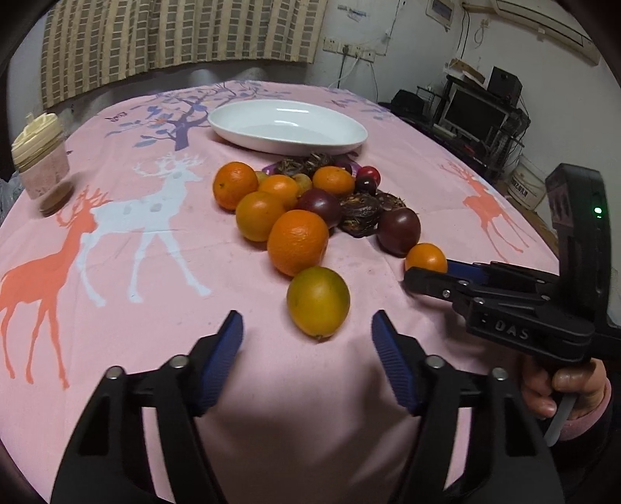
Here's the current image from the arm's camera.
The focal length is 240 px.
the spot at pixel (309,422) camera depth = 10.4 centimetres
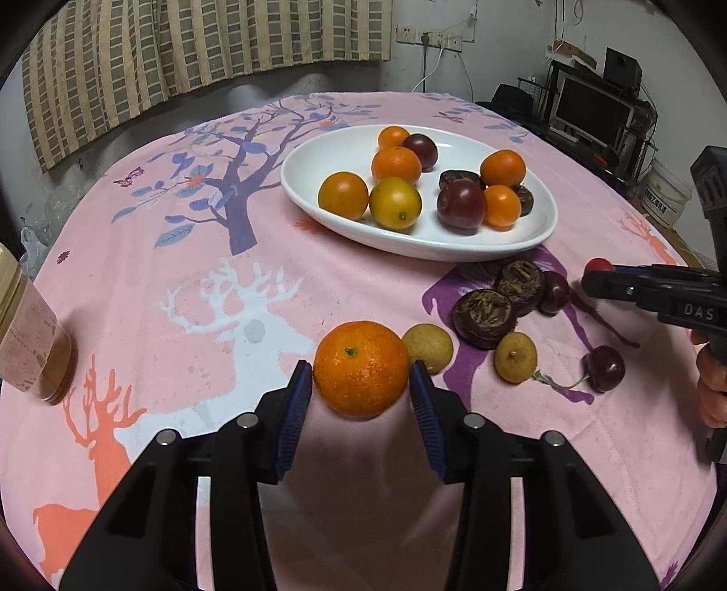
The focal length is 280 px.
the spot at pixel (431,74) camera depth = 90.7 centimetres
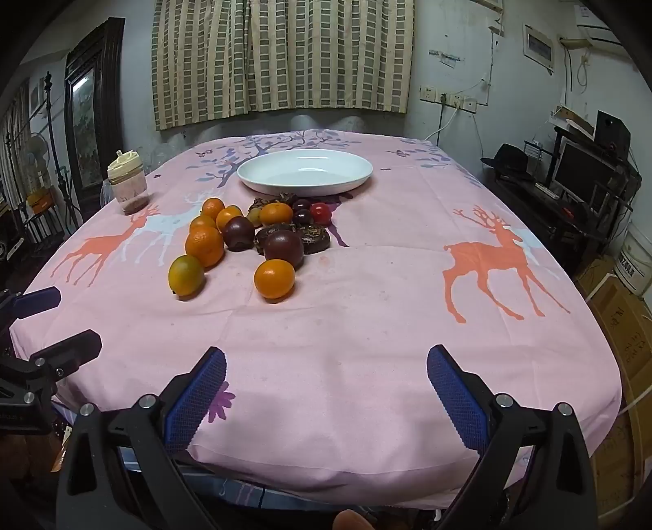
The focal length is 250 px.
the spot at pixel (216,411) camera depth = 13.1 centimetres
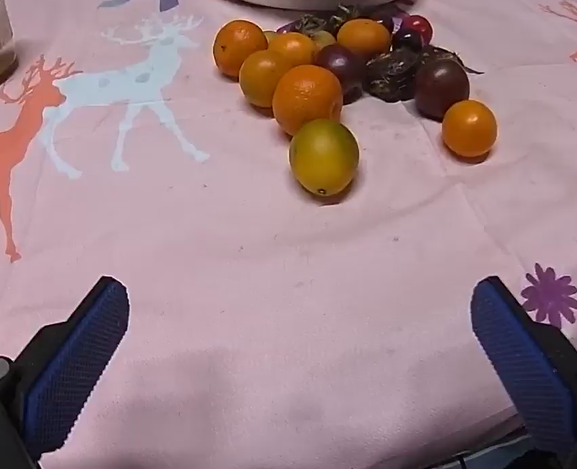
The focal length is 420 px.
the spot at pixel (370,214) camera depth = 21.8 centimetres
